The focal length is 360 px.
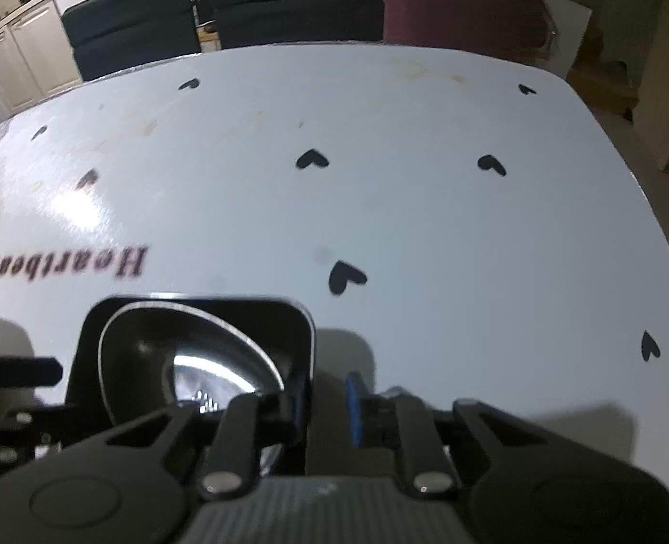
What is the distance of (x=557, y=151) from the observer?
0.32m

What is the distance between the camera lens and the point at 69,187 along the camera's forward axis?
0.30 metres

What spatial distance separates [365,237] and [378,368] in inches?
3.73

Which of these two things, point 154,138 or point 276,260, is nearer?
point 276,260

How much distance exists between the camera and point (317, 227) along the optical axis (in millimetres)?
259

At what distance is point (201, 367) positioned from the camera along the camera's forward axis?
0.554 ft

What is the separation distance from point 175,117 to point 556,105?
46.8cm

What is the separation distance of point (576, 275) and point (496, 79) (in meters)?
0.30

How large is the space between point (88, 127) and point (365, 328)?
0.43 m

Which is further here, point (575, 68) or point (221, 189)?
point (575, 68)

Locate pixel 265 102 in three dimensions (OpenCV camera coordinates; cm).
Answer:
(-7.2, -18.0, 34.5)

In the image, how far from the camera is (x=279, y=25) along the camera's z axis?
663mm

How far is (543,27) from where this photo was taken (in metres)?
1.40

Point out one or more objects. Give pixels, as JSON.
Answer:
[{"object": "black square dish", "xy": [302, 327]}]

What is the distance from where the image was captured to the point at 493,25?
4.296 ft

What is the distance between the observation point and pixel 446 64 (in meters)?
0.40

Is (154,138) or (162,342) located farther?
(154,138)

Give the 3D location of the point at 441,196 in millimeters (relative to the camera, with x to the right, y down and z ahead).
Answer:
(86, -62, 276)
